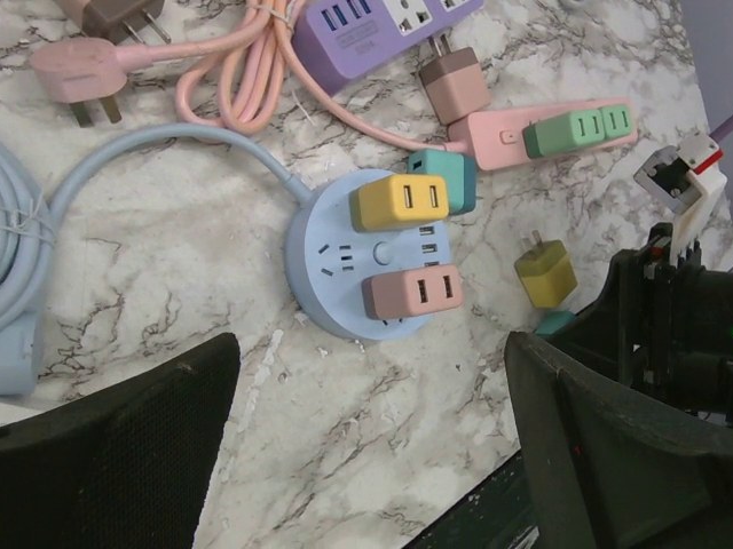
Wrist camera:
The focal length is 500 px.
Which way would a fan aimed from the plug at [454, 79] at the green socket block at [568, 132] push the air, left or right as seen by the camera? Right
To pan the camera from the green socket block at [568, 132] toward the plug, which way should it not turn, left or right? Right
